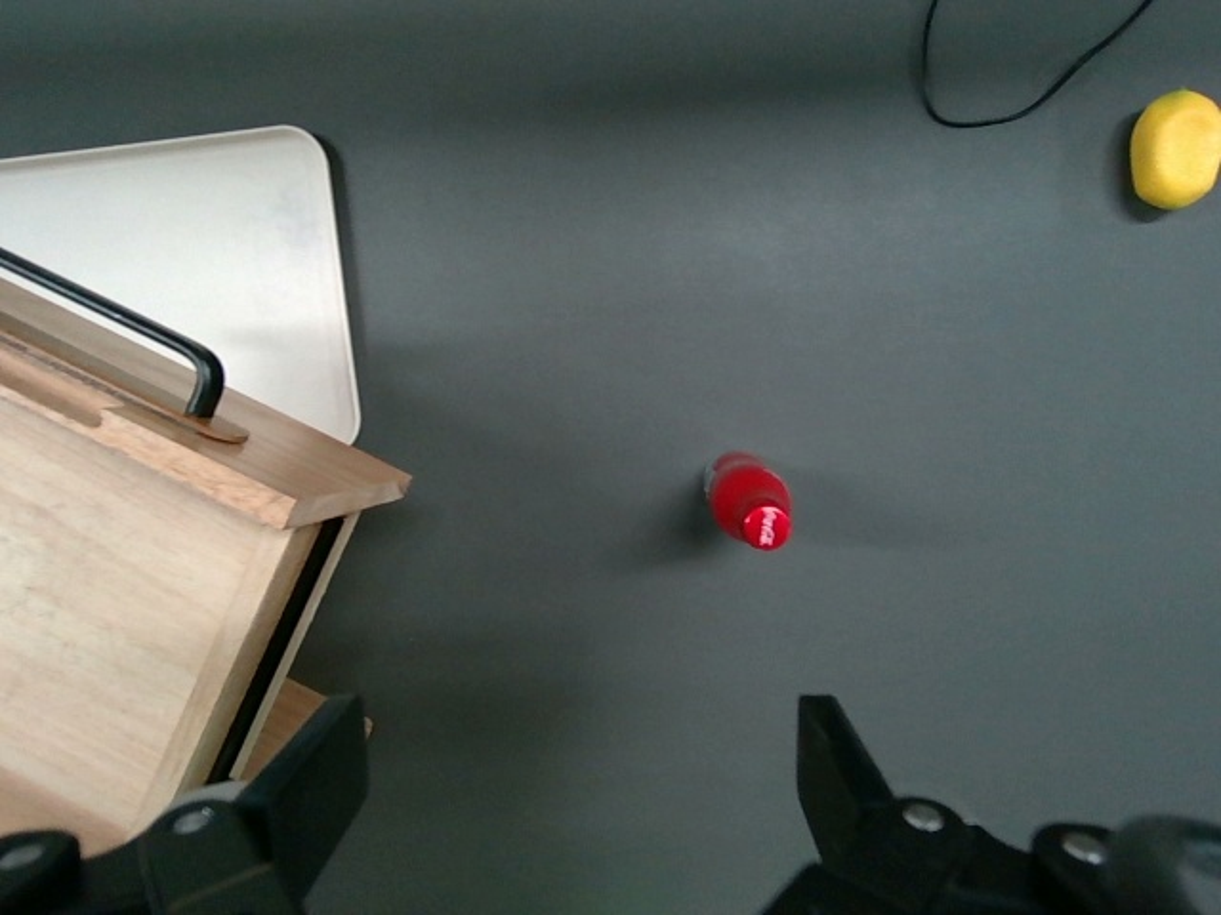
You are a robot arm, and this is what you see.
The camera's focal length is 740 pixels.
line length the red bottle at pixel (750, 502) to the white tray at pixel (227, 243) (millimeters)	481
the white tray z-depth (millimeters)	606
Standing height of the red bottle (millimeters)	187
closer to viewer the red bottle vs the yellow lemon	red bottle
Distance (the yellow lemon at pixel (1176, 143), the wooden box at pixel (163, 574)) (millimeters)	715
